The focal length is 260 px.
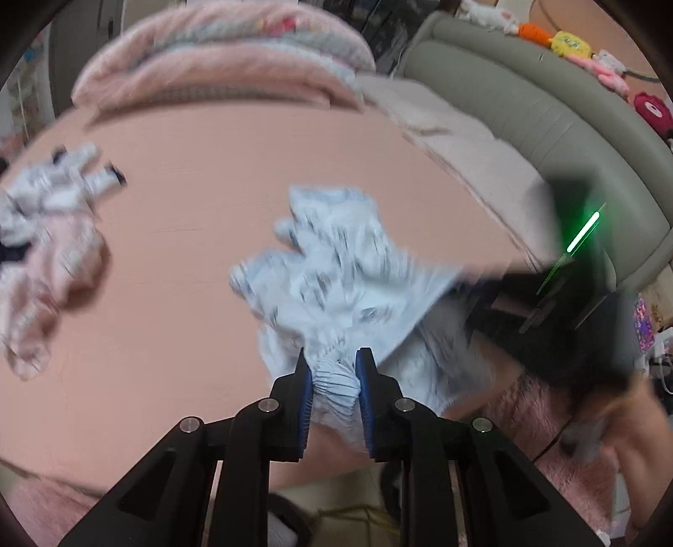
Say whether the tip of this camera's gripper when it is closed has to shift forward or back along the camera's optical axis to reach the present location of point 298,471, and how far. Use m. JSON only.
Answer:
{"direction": "forward", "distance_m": 0.061}

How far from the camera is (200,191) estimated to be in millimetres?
356

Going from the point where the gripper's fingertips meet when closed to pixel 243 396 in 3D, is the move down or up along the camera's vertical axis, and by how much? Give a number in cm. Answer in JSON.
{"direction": "down", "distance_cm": 7.3}

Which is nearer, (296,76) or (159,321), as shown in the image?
(159,321)

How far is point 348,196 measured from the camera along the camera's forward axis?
393 mm

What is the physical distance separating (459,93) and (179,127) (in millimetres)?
1153

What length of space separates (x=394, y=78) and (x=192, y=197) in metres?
1.270

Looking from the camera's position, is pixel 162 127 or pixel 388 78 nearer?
pixel 162 127

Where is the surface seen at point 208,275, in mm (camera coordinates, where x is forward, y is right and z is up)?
(283, -147, 10)

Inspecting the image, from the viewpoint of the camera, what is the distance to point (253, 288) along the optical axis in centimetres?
26.5

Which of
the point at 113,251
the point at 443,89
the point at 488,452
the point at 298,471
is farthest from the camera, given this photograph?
the point at 443,89

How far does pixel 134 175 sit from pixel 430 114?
896 mm

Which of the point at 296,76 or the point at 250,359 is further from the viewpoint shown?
the point at 296,76

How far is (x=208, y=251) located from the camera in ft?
0.988

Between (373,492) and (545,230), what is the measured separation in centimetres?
79.0

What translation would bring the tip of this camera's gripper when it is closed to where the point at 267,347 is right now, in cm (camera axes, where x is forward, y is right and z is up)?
(11.8, -6.5, -2.9)

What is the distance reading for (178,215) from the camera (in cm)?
32.1

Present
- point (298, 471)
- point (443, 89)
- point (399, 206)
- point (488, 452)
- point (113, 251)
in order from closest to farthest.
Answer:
point (488, 452), point (298, 471), point (113, 251), point (399, 206), point (443, 89)

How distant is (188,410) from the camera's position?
199mm

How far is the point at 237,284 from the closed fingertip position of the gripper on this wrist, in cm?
18.2

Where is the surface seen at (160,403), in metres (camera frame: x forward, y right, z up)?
(0.193, -0.170, -0.118)

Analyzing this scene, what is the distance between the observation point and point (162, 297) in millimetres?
253

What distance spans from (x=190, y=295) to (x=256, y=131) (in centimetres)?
42.3

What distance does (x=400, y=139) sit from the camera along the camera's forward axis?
625mm

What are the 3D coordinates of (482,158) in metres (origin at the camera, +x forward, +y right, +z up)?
(0.593, 0.430, 0.359)

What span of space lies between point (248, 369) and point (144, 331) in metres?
0.128

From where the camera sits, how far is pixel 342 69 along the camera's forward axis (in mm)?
587
